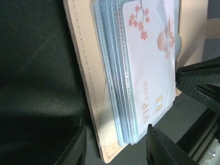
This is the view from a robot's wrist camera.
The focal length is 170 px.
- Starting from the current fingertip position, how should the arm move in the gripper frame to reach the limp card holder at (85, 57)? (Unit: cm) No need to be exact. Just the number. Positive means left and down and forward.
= [2, -4, 1]
